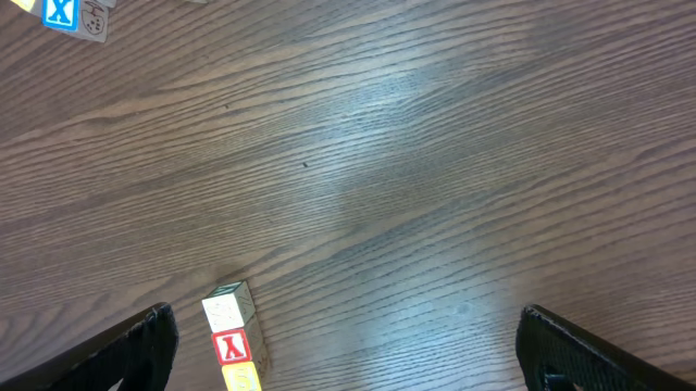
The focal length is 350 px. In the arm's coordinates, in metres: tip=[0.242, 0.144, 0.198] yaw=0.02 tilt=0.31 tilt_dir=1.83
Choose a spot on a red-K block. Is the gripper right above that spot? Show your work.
Red-K block: at (231, 341)
Where the gripper would land: (364, 203)
Offset right in the picture ≈ -0.109 m
Offset up in the picture ≈ -0.116 m
Picture right, in the arm's axes = (cos(yaw), sin(yaw)) = (cos(0.02), sin(0.02)) = (1.000, 0.020)
Picture up, in the arm's axes = (-sin(yaw), cos(yaw)) = (-0.020, 1.000)
Move = offset right × picture right + offset up × picture up = -0.109 × (1.000, 0.020) + (-0.116) × (-0.020, 1.000) = (-0.107, -0.118) m
Goal = tip + move = (0.242, 0.144) + (-0.107, -0.118) = (0.135, 0.026) m
Distance to move = √((-0.107)² + (-0.118)²) = 0.159 m
Lined up (within 0.02 m)? 0.159 ≥ 0.02, so no
